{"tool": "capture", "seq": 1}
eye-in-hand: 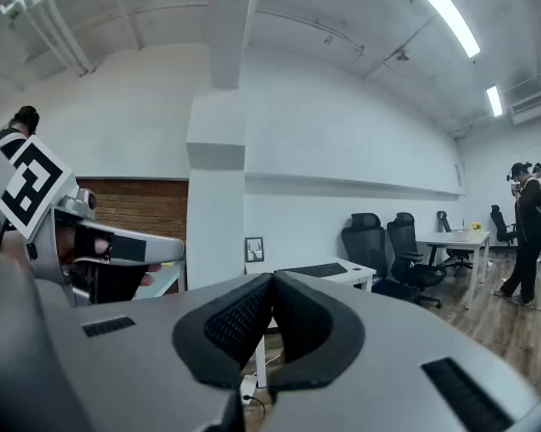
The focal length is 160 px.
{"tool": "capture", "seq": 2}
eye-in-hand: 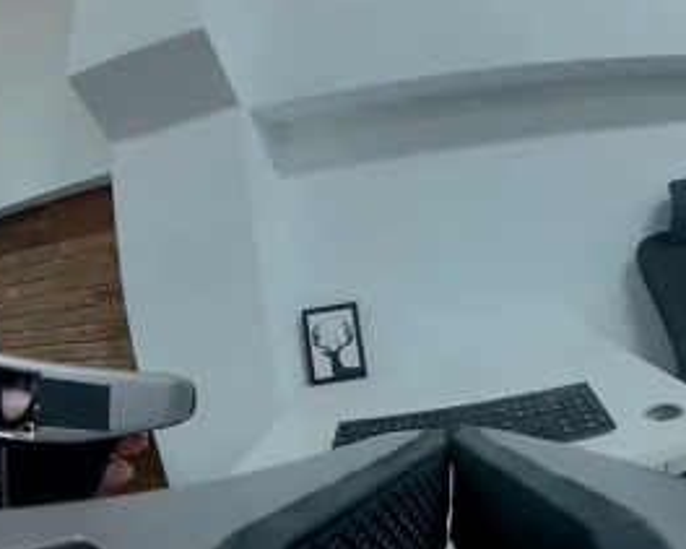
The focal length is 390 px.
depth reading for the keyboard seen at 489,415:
60 centimetres
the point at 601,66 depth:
77 centimetres
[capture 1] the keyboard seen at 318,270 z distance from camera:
96 centimetres
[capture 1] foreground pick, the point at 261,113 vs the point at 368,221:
the point at 261,113
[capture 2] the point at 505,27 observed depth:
78 centimetres
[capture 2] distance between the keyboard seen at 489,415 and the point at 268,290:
58 centimetres
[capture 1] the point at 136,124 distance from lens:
97 centimetres
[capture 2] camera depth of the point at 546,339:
96 centimetres
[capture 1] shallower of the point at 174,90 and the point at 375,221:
the point at 174,90
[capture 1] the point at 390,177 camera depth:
154 centimetres
